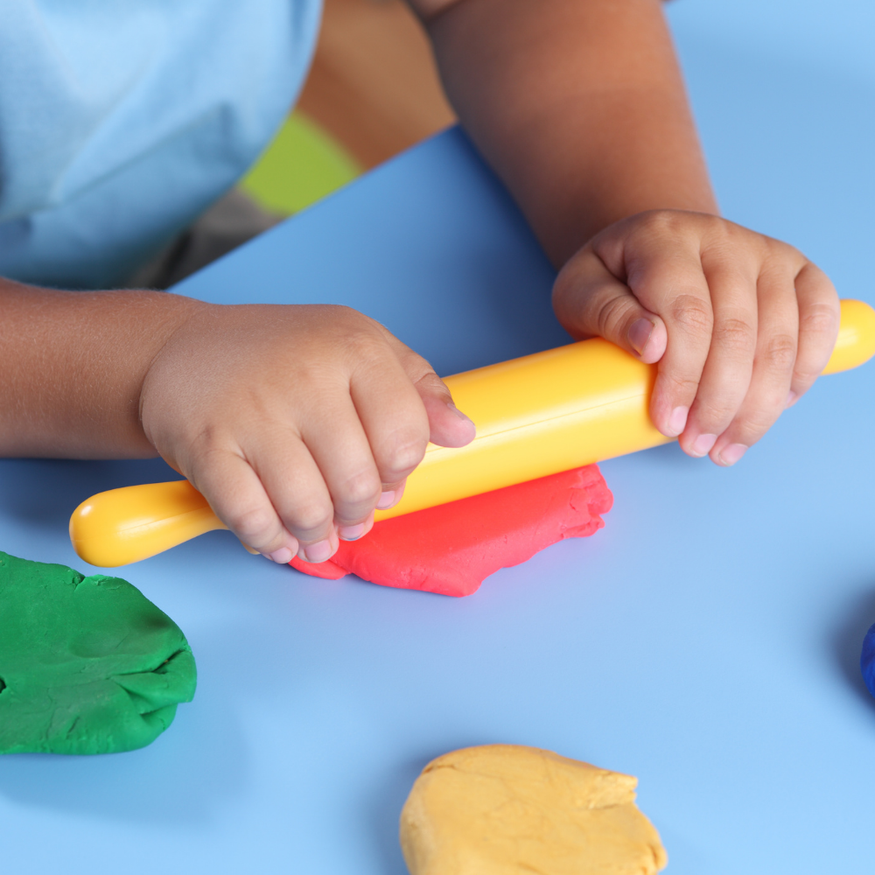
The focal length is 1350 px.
The flattened red dough at (473, 535) lies at a distance from the surface at (329, 215) of about 13.4 cm.
The surface at (377, 423) lies at a distance from the surface at (550, 716) of about 7.7 cm.
Of the surface at (329, 215) and the surface at (17, 341), the one with the larger depth is the surface at (329, 215).
From the lens, the surface at (377, 423) is about 30.7 cm away.
By my estimate, the flattened red dough at (473, 535) is 33.2 cm from the camera.
